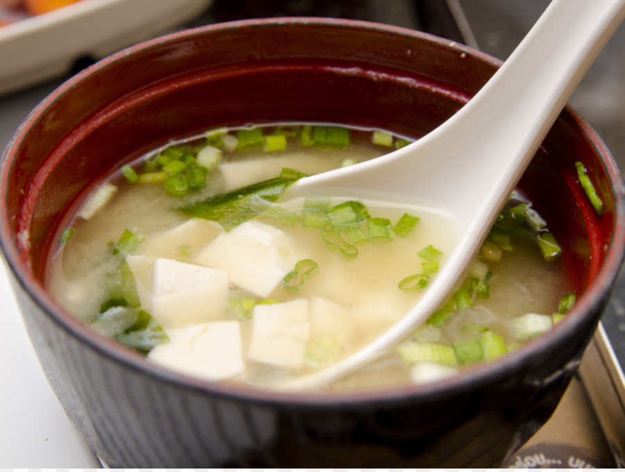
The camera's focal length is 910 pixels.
<question>Planning a pinch grasp on the tofu cube @ (252, 256): how wide is it? Roughly is fine.</question>
<answer>Something like 13 mm.</answer>
<question>What is the real-world size of the tofu cube @ (252, 256) at its longest? Roughly is fine.</question>
<answer>Estimated 20 mm.</answer>
<question>How far is the tofu cube @ (252, 256) from where the picture was taken? Roughly is fine.</question>
<answer>175 mm or so.</answer>
<question>Depth check: which is nearer the camera, the tofu piece floating @ (269, 169) or the scallion slice @ (427, 352)?</question>
<answer>It's the scallion slice.</answer>
<question>From where this photo was taken, how far away is the miso soup @ (294, 266)? Roughly is fine.</question>
<answer>Roughly 176 mm from the viewpoint.</answer>
